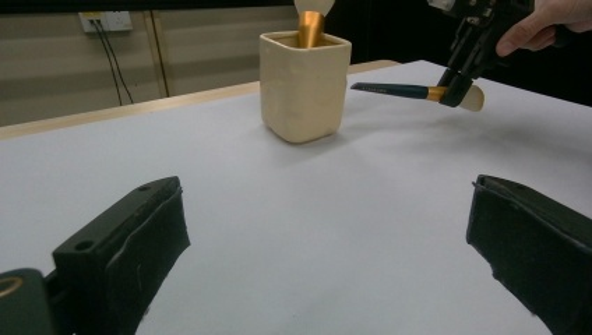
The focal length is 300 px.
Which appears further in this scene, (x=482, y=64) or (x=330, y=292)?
(x=482, y=64)

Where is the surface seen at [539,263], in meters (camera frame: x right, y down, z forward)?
(0.055, 0.022, 0.068)

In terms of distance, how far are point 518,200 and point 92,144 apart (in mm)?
385

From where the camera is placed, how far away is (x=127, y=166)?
303 millimetres

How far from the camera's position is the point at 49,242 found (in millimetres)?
221

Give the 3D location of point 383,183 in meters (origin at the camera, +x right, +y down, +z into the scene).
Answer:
(0.085, 0.016, 0.299)

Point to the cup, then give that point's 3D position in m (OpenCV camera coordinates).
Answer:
(305,84), at (0.009, -0.084, 0.307)

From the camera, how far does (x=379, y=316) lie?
0.185 m

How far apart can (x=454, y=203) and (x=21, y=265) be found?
1.121ft

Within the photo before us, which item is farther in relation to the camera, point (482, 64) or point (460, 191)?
point (482, 64)

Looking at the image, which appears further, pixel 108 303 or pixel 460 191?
pixel 460 191

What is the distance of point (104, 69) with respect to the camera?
124.6cm

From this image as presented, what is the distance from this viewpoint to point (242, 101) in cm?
45.4

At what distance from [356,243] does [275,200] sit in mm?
81

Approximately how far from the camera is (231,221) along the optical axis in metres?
0.247

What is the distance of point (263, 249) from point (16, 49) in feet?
4.493

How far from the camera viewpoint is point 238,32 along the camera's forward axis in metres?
1.542

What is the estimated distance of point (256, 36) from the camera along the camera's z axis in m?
1.612
